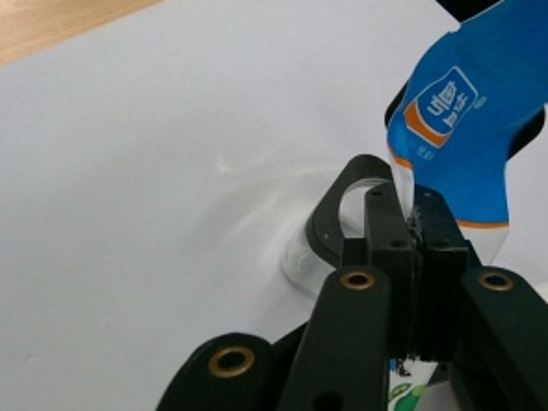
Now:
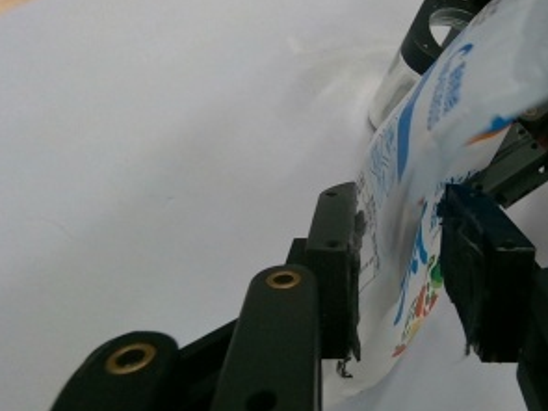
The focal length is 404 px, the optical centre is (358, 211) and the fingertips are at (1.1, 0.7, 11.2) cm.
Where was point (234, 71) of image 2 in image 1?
[145, 194]
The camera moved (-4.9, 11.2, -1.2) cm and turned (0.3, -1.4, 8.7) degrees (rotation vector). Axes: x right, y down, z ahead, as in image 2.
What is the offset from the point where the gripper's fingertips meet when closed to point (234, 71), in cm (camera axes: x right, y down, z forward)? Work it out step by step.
Same point in image 1: (145, 194)
Lens distortion: small
Without the rotation = (145, 194) rotated by (-0.3, 1.4, -8.7) degrees = (157, 228)
Parallax in y = 228 - 71 = 157 px
Pixels from centre = 228 - 211 = 17 px
Depth = (focal length · move down - pixels from centre · move ahead) / parallax = (404 · 11.2 - 17 · (-1.2)) / 157 = (4524.8 - (-20.4)) / 157 = 4545.2 / 157 = 29.0 cm
Right of the camera = (x - centre x) · depth / focal length = (234 - 358) · 29.0 / 404 = -8.9 cm
Down from the camera = (y - centre y) · depth / focal length = (71 - 211) · 29.0 / 404 = -10.0 cm
Offset = (right, down, depth) - fingertips = (-8.9, -10.0, 29.0) - (1.1, 0.7, 11.2) = (-10.0, -10.7, 17.8) cm
Is that point where the fingertips would close? no
